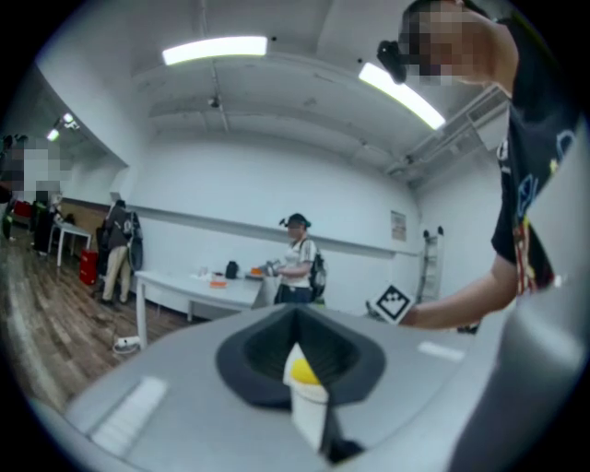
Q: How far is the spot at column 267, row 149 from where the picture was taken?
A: It's roughly 2.04 m from the lens.
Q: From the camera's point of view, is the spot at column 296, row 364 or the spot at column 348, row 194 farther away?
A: Farther: the spot at column 348, row 194
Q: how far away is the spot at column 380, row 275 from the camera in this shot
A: Looks like 2.15 m.
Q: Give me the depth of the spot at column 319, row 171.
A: That's 2.14 m.
